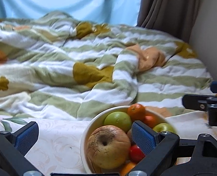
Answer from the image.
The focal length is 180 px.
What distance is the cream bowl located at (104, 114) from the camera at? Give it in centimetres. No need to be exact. 33 centimetres
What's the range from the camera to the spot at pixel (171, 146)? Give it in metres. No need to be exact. 0.09 metres
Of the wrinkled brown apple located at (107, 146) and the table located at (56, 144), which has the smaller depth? the wrinkled brown apple
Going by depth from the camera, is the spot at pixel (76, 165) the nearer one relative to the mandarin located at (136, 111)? yes
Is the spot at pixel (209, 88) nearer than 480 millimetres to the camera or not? no
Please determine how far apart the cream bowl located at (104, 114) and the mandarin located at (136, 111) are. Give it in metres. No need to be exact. 0.06 metres
